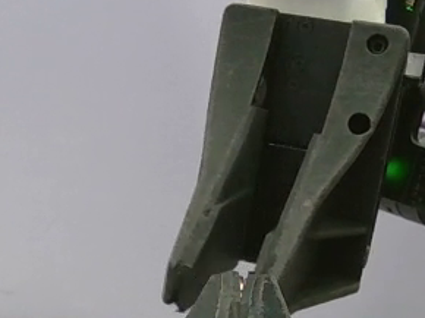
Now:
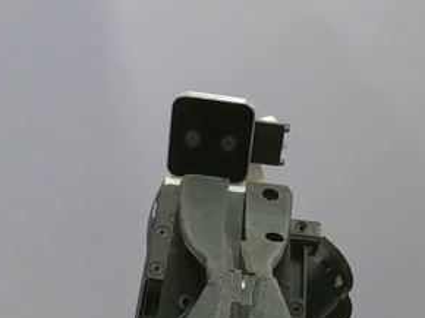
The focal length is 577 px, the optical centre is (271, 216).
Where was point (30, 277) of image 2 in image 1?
[91, 122]
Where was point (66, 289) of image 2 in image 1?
[128, 129]
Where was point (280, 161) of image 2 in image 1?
moved
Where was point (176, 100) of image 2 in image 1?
moved
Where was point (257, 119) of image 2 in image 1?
moved
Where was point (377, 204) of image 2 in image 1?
out of view
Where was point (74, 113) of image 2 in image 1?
out of view
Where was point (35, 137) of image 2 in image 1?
out of view
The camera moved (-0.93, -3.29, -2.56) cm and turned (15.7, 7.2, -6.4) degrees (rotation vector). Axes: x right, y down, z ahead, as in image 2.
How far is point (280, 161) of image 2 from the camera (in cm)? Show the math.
In image 1: it moved, so can't triangulate
Estimated depth ~ 29.7 cm
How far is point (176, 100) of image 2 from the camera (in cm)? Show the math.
In image 1: it moved, so can't triangulate
Estimated depth ~ 28.4 cm
